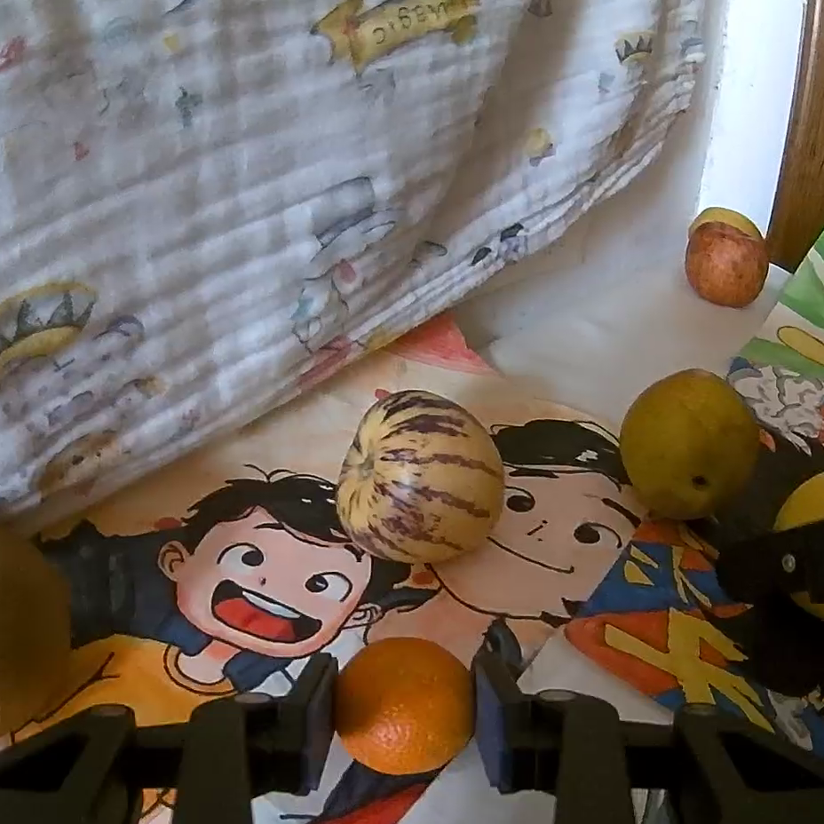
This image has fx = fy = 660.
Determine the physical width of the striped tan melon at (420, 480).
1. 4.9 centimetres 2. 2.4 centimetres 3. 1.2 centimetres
1.
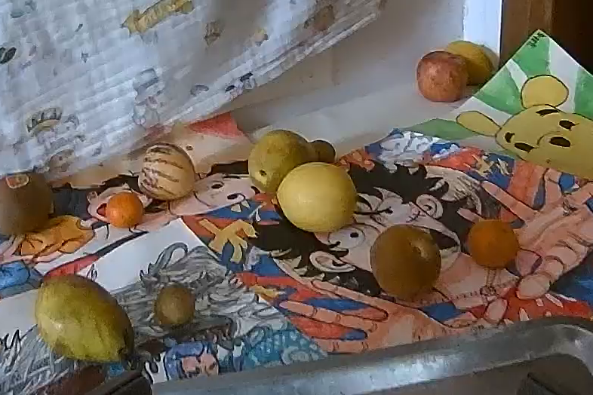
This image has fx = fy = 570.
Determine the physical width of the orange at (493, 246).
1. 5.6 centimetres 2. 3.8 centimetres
2.
